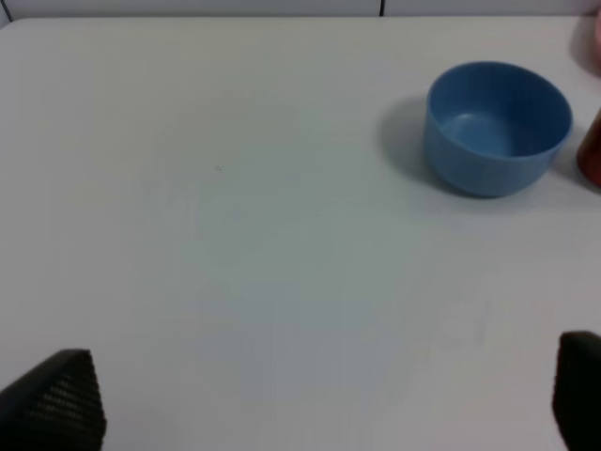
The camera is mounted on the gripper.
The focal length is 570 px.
Which sits in front relative to the camera, the surface at (113, 274) or the surface at (268, 430)?
surface at (268, 430)
what depth is the surface at (347, 331) at
In inches, please. Digits only.
15.0
Please tell me the depth of the surface at (113, 99) as seen from the camera. In inches, please. Digits only.
21.0
Can you tell how far the surface at (501, 360) is from the camera, in inches? Digits only.
14.6
Estimate how far from the lens the surface at (493, 303) is. In inches, please. Digits only.
15.7
the camera and the surface at (223, 327) less than 7.9 in apart?
No.
